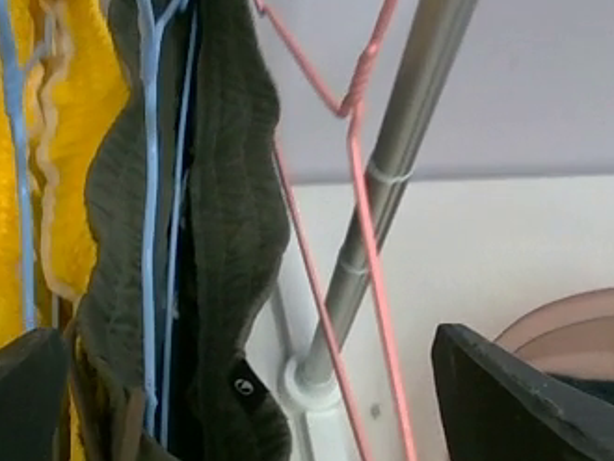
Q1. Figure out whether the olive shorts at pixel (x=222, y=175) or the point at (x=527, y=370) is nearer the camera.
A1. the point at (x=527, y=370)

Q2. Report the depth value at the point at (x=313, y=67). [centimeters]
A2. 61.9 centimeters

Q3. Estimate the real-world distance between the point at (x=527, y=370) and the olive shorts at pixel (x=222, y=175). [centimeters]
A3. 28.3 centimeters

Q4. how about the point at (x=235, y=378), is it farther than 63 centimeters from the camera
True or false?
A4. false

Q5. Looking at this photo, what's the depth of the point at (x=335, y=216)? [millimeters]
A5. 772 millimeters

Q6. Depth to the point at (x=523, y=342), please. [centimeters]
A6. 61.3 centimeters

